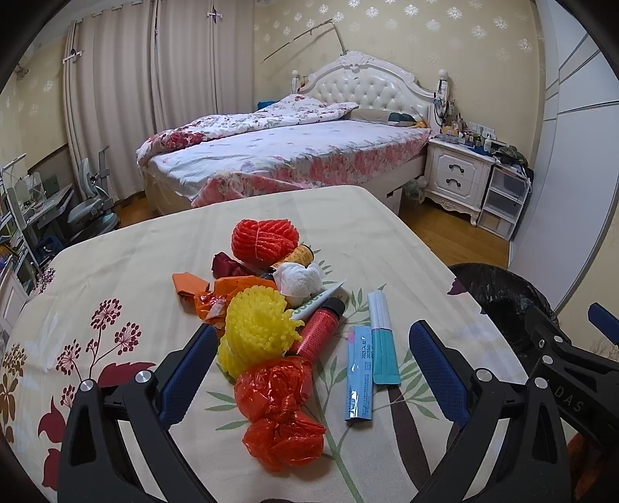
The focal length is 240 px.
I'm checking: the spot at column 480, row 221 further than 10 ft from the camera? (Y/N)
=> N.
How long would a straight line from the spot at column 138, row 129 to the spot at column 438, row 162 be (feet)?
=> Just about 9.8 ft.
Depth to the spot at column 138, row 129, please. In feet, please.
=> About 5.9 ft from the camera.
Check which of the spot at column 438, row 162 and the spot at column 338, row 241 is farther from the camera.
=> The spot at column 438, row 162.
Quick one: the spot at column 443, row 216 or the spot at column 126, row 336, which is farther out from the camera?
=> Looks like the spot at column 443, row 216.
